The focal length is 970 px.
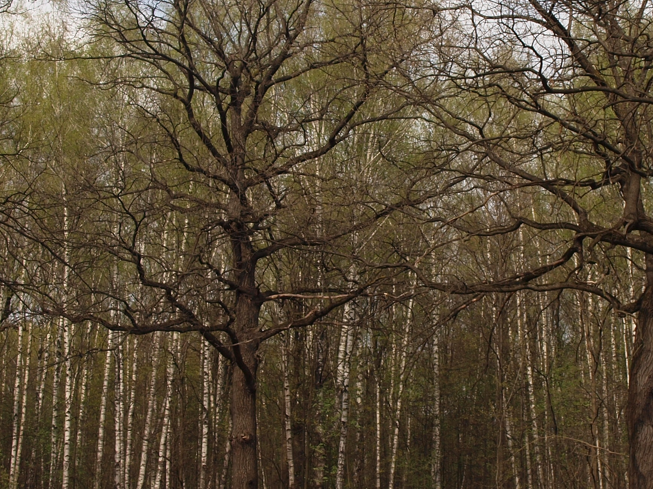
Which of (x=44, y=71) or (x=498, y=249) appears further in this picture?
(x=44, y=71)

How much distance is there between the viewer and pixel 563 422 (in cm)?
2140

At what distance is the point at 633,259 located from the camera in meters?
20.9

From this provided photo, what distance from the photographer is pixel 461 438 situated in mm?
24242

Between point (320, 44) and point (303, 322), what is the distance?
4.91 meters

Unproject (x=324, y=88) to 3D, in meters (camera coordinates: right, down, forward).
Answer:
(-0.03, -2.95, 18.21)

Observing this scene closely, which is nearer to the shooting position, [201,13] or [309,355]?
[201,13]

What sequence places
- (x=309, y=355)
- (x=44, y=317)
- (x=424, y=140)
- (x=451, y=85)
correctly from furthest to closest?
(x=309, y=355) > (x=44, y=317) > (x=424, y=140) > (x=451, y=85)

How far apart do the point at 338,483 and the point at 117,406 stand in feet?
16.4

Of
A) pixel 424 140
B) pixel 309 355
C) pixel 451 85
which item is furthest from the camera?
pixel 309 355

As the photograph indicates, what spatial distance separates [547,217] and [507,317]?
236cm

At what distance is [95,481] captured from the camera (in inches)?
996

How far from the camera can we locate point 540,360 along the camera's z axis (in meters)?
22.4

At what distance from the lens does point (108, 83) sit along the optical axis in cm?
1469

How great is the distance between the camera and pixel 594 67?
36.1 ft

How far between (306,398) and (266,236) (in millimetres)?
7321

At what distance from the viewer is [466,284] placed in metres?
11.0

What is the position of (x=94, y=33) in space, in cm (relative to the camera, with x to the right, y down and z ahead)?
(-406, -376, 1734)

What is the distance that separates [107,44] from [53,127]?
4611 mm

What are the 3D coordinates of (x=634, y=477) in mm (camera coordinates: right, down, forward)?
(3706, 2797, 11540)

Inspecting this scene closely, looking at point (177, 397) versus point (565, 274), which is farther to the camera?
point (177, 397)

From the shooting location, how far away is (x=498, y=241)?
65.5 ft

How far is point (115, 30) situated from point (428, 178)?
22.7 feet
